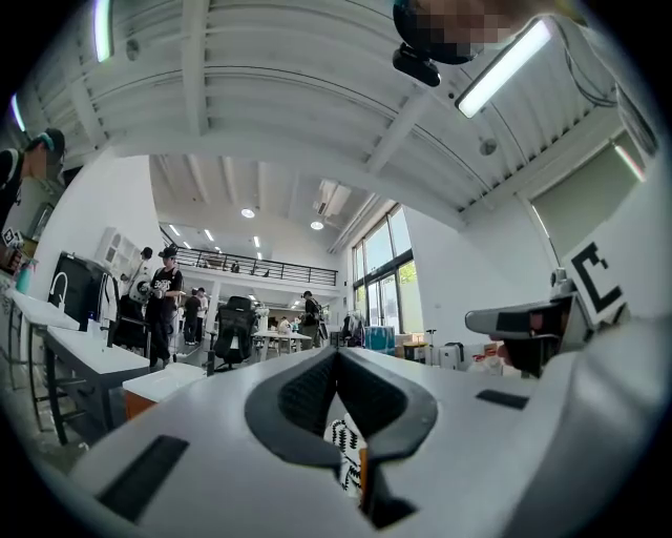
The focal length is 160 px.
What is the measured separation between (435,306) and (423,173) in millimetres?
2414

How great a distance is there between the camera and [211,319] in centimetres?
519.5

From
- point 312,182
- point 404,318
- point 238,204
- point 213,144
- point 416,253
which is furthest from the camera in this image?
point 238,204

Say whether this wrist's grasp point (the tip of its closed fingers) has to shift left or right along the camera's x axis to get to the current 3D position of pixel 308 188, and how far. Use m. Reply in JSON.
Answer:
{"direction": "left", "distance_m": 1.057}

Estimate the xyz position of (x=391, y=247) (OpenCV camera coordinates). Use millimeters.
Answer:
(1802, -698, 4984)

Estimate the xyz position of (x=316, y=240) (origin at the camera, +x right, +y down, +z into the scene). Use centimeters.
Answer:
(-91.9, -137.5, 746.1)

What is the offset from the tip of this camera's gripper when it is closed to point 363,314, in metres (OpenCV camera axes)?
(1.070, 1.718, 5.815)

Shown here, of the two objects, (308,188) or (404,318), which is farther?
(308,188)

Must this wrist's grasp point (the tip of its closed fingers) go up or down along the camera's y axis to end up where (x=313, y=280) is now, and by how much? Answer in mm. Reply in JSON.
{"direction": "down", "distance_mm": 451}

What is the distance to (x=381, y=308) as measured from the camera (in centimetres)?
501.6

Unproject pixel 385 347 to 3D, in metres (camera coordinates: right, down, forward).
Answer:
(0.949, 1.491, 2.757)

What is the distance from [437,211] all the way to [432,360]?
2365 mm

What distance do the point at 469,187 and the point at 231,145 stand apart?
319.8cm

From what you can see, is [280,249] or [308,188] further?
[280,249]

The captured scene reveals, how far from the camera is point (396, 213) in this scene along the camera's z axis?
16.254 feet

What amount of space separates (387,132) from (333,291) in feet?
21.19

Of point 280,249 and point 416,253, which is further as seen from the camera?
point 280,249

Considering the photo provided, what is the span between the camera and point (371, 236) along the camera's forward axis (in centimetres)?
636.1

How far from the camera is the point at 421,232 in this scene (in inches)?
134.22

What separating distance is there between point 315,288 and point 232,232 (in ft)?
14.53

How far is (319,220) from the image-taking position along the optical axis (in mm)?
7288

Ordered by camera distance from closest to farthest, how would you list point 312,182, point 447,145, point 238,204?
1. point 447,145
2. point 312,182
3. point 238,204

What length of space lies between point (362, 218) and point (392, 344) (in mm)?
4705

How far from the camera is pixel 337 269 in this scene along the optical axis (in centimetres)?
760.0

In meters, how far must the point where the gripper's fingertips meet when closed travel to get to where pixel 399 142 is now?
1.89

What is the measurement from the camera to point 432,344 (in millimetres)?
2302

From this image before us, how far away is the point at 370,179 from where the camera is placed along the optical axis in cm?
166.9
